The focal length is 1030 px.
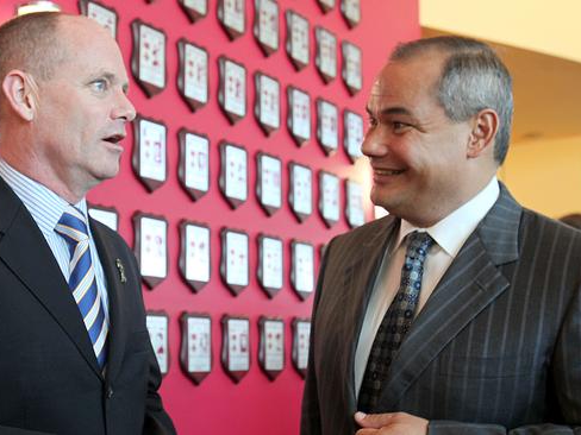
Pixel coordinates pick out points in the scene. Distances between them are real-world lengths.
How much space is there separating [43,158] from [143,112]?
1379 millimetres

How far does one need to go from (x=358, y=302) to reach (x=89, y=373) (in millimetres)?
553

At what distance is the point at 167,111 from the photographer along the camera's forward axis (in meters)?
3.48

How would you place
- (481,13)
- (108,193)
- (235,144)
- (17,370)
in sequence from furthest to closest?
(481,13) > (235,144) > (108,193) > (17,370)

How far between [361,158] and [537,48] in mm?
2106

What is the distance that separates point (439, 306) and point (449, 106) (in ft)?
1.29

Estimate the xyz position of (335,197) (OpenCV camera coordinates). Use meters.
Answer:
(0.19, -0.08, 4.37)

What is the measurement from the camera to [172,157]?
348cm

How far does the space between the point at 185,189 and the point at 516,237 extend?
1.72m

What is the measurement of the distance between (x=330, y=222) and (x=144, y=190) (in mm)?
1174

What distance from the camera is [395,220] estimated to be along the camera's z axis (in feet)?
7.22

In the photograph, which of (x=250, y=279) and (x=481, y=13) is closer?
(x=250, y=279)

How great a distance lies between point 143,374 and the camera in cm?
204

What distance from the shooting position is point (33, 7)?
2986mm

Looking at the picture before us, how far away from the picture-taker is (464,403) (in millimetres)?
1846

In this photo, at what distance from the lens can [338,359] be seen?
205 centimetres

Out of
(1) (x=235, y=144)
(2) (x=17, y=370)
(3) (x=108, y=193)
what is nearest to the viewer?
(2) (x=17, y=370)

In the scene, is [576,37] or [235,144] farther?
[576,37]

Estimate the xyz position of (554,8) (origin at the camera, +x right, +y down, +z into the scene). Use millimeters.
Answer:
(1633, -1294, 6433)

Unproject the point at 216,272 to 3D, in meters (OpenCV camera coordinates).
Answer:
(-0.26, 0.20, 3.65)

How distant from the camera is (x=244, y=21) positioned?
12.9ft

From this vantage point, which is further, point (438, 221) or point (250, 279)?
point (250, 279)

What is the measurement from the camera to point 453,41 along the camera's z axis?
208 centimetres
